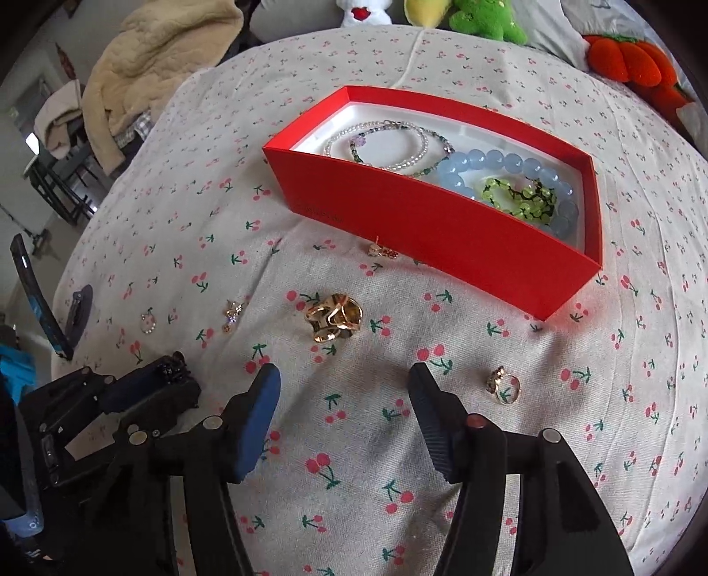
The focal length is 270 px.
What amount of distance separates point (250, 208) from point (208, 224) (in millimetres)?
37

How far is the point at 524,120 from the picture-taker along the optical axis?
177 millimetres

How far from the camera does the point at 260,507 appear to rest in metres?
0.10

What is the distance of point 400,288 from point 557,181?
0.356 feet

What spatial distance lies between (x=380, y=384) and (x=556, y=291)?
0.315 ft

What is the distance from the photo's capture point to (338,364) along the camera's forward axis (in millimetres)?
132

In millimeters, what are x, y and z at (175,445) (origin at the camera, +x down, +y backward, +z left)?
(45, -62, 53)

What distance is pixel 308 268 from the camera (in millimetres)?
157

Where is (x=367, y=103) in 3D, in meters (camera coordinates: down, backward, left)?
(-0.147, -0.166, -0.016)

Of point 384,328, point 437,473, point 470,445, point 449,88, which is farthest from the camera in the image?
point 449,88

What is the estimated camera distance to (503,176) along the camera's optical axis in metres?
0.12

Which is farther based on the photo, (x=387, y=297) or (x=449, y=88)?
(x=449, y=88)

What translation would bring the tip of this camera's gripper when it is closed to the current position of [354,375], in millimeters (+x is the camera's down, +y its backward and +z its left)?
(1, 1, -3)

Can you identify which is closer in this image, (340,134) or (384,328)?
(384,328)

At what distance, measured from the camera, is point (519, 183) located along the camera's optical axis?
11.4cm

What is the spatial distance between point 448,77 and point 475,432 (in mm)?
362

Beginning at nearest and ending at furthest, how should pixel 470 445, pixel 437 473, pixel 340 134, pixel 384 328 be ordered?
pixel 470 445 < pixel 437 473 < pixel 384 328 < pixel 340 134

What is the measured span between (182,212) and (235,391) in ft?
0.57

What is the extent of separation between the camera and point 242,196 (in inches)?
7.59

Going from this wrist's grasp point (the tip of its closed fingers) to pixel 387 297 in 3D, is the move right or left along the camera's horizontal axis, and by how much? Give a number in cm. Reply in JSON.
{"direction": "right", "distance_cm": 2.1}

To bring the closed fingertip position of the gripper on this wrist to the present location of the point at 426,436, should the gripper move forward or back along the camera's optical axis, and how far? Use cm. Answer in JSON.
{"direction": "back", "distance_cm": 4.2}

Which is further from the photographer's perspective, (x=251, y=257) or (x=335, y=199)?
(x=251, y=257)

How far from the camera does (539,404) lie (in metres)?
0.10

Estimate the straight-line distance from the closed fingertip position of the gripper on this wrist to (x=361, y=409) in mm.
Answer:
19

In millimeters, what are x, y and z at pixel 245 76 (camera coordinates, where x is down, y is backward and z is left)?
(-414, -353, 188)

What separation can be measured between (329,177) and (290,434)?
0.426ft

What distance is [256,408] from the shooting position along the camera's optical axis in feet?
0.28
